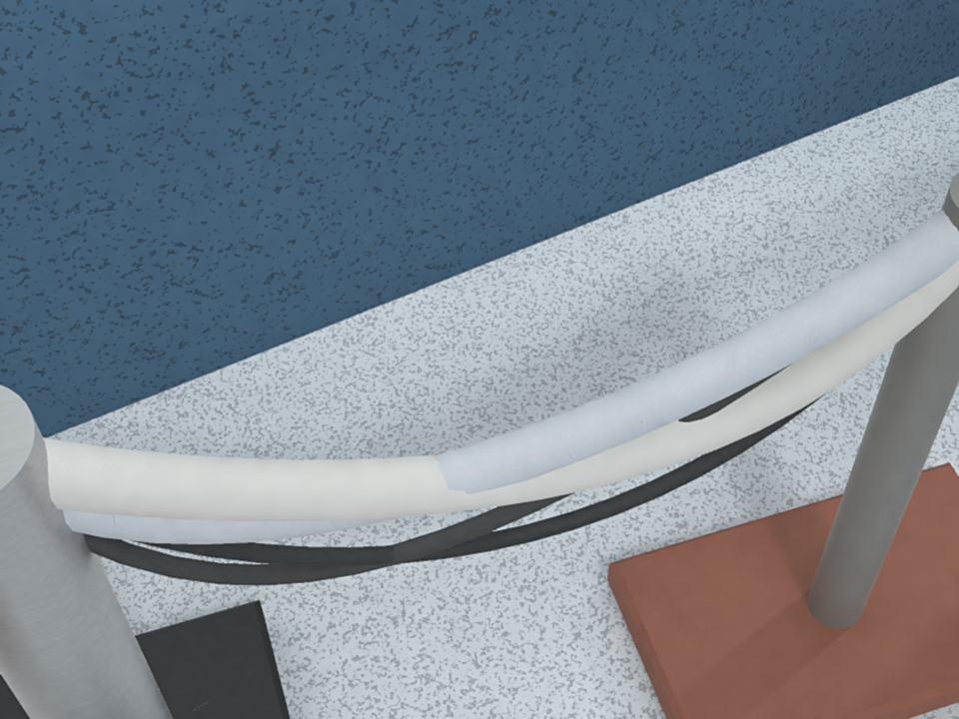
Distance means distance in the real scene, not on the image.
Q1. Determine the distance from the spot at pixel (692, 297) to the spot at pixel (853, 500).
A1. Roughly 16.7 centimeters.

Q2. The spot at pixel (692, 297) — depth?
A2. Looks like 54.1 centimeters.

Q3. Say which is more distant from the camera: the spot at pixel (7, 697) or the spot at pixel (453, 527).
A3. The spot at pixel (7, 697) lies farther out.

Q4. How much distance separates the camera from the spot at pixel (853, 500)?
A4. Roughly 38.8 centimeters from the viewpoint.

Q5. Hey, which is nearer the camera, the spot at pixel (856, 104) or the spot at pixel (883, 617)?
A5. I'd say the spot at pixel (883, 617).

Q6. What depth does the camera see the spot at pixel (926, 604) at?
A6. I'd say 44.3 centimeters.

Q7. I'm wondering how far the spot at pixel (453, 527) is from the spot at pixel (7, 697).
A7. Just about 17.7 centimeters.

